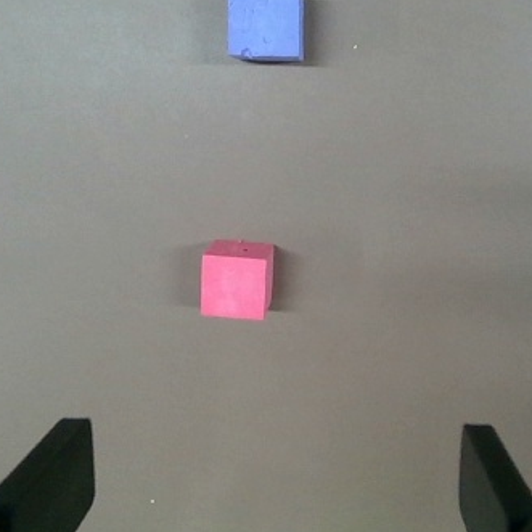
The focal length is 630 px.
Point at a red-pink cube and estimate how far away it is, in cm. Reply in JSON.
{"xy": [237, 280], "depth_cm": 57.7}
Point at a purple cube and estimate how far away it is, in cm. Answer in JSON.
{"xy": [266, 23], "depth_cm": 52.7}
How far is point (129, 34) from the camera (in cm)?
59.1
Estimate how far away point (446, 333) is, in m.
0.636
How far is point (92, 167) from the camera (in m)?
0.618
